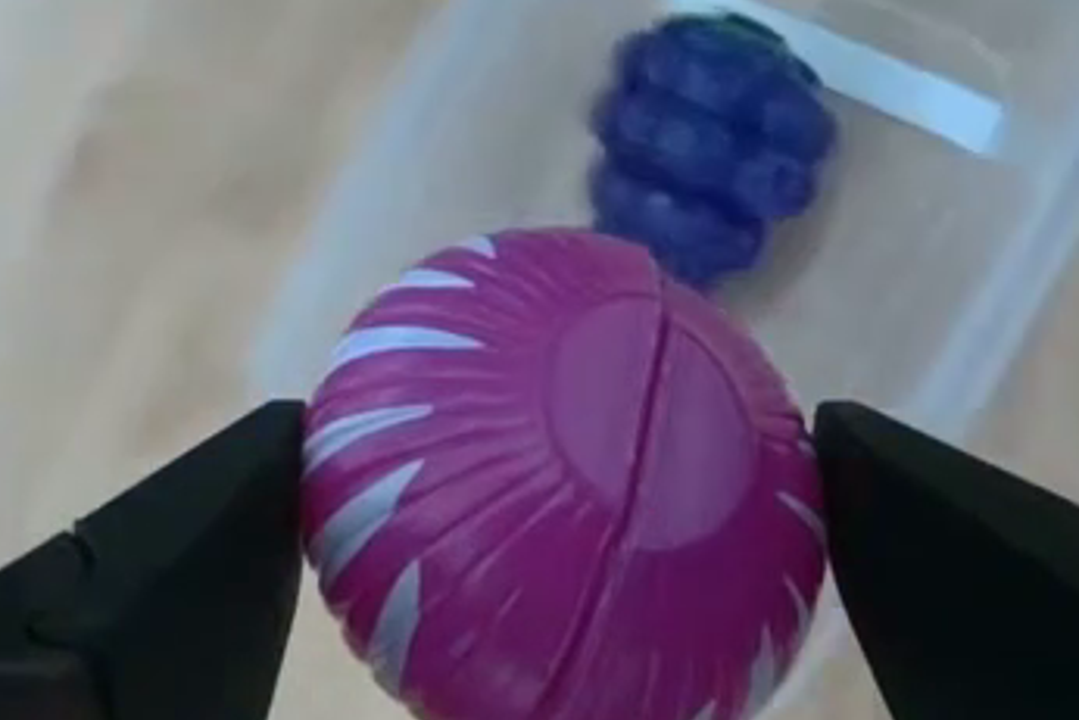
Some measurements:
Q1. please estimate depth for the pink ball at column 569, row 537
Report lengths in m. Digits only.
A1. 0.086

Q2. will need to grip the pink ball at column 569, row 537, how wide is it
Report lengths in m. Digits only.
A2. 0.053

